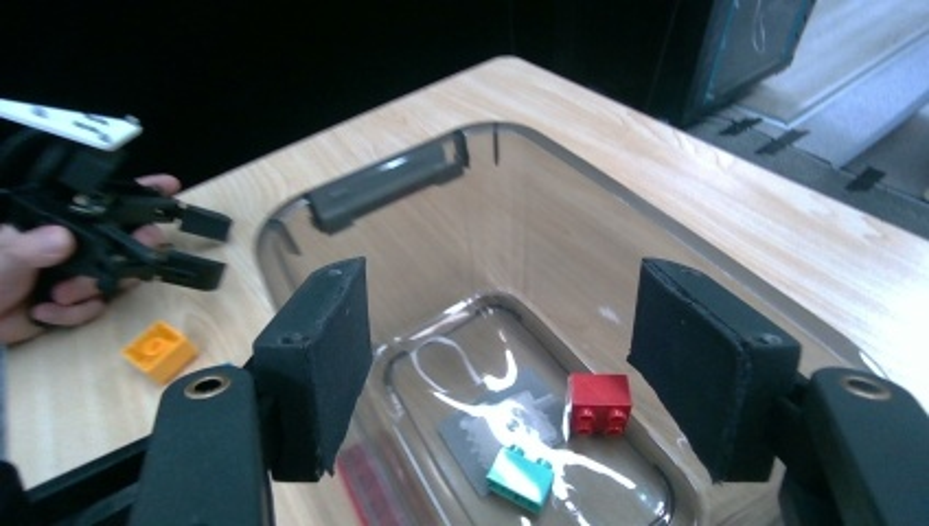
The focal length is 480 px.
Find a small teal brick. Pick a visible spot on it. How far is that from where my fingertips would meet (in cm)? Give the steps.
Where the fingertips would meet: at (500, 299), depth ≈ 11.2 cm
Small teal brick: at (520, 478), depth ≈ 24.6 cm
Ahead = object depth − fingertip depth = 24.6 − 11.2 = 13.4 cm
Right of the fingertips ≈ 2.1 cm
Down from the fingertips ≈ 10.3 cm
Total distance = √(ahead² + right² + down²) = √(13.4² + 2.1² + 10.3²) = 17.0 cm
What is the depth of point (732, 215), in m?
0.390
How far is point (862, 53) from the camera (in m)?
1.841
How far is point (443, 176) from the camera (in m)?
0.285
